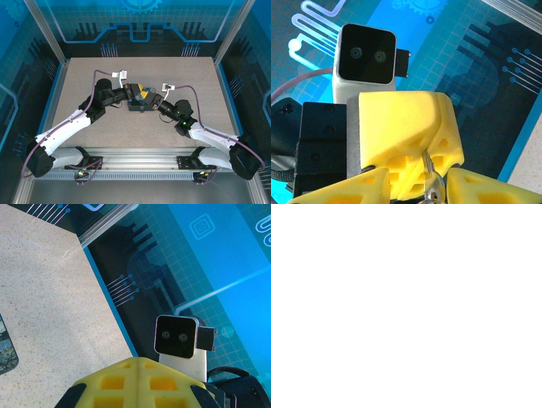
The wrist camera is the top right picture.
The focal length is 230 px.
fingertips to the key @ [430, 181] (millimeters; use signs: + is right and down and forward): (5, 4, 2)
